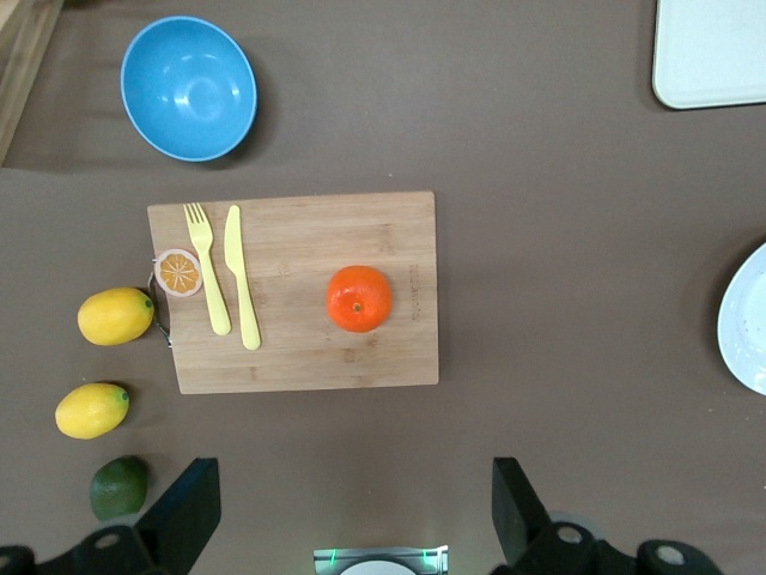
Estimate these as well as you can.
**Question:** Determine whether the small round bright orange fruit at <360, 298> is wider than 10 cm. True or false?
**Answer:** False.

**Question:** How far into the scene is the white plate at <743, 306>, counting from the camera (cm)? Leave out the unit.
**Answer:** 55.8

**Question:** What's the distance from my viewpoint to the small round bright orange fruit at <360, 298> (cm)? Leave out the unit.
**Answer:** 49.7

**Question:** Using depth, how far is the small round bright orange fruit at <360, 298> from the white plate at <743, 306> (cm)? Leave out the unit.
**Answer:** 46.5

